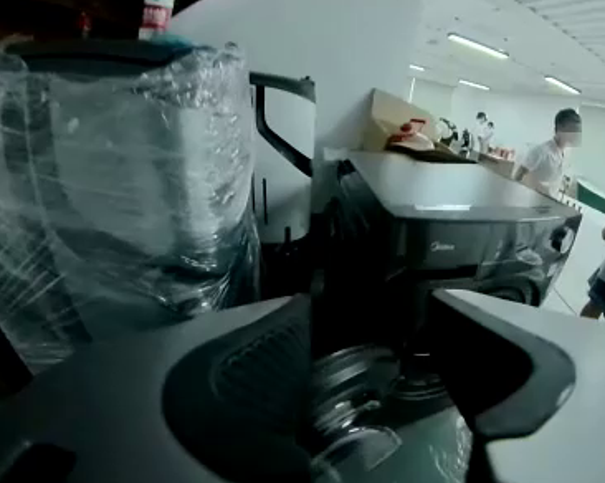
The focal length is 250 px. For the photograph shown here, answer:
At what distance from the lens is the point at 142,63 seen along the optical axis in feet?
0.866

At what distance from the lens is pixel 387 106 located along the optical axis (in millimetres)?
1410

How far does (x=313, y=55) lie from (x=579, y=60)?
14.718ft

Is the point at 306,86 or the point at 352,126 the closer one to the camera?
the point at 306,86

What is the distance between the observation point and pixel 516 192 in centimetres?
50.7

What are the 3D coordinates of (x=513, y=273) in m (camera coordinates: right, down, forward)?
(0.453, 0.099, 0.440)

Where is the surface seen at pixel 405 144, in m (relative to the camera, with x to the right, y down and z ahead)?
(0.408, -0.381, 0.884)

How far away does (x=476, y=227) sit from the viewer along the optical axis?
14.58 inches

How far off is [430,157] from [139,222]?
87.6 centimetres

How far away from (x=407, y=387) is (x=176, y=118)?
32.50 inches

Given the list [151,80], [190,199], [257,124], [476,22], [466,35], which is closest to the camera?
[151,80]

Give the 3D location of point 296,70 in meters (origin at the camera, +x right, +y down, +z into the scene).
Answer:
(-0.082, -1.035, 1.319)

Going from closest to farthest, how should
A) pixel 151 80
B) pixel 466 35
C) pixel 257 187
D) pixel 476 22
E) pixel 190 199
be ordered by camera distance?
1. pixel 151 80
2. pixel 190 199
3. pixel 257 187
4. pixel 476 22
5. pixel 466 35

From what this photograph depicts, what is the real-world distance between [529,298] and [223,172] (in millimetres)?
794

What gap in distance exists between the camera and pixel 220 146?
1.264ft

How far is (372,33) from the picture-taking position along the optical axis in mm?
1197

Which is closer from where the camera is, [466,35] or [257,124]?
[257,124]

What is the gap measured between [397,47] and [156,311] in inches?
72.81

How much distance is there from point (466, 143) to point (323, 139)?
4071mm

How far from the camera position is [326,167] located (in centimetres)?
129.2

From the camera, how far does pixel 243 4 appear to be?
1.058 metres

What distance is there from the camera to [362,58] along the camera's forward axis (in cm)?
129.6

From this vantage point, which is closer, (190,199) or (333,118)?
(190,199)
